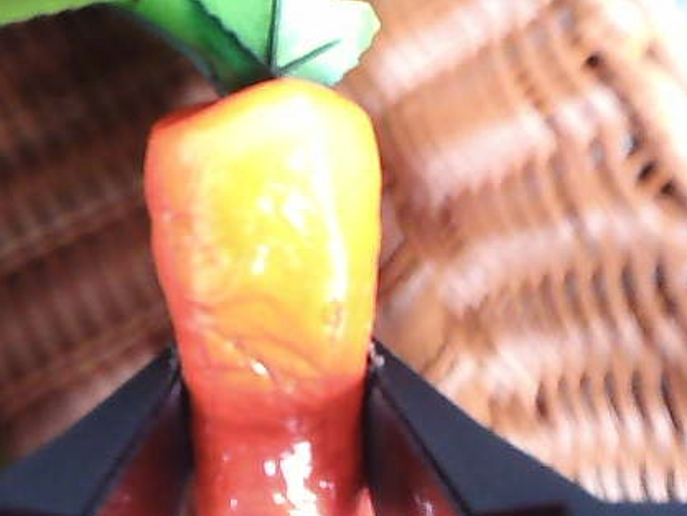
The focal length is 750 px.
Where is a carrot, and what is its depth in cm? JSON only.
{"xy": [261, 175], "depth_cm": 10.2}
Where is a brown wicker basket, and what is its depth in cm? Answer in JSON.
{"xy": [584, 274], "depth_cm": 13.5}
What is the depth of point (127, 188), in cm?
14.5
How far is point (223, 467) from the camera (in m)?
0.11
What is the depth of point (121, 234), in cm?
14.5
